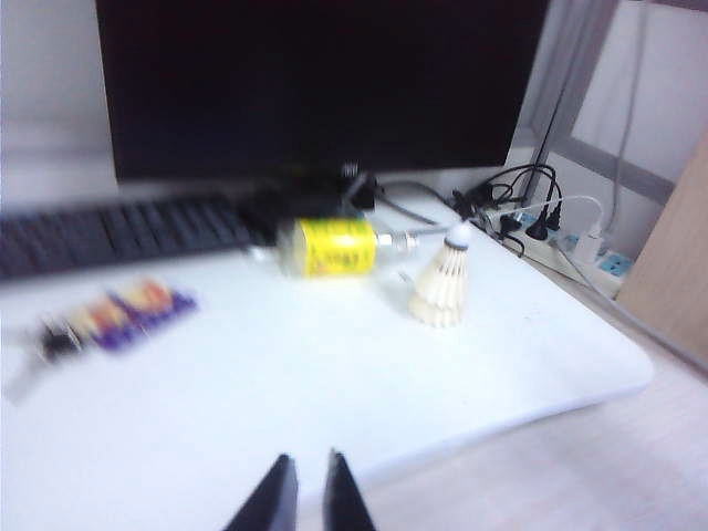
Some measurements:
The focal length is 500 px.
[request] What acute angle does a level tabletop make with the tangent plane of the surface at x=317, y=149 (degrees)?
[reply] Approx. 89 degrees.
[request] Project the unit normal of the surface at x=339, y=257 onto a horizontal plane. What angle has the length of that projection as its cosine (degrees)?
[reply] Approx. 4 degrees.
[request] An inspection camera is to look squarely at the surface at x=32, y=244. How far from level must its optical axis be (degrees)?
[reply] Approx. 89 degrees.
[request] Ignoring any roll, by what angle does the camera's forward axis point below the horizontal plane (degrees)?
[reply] Approx. 32 degrees.
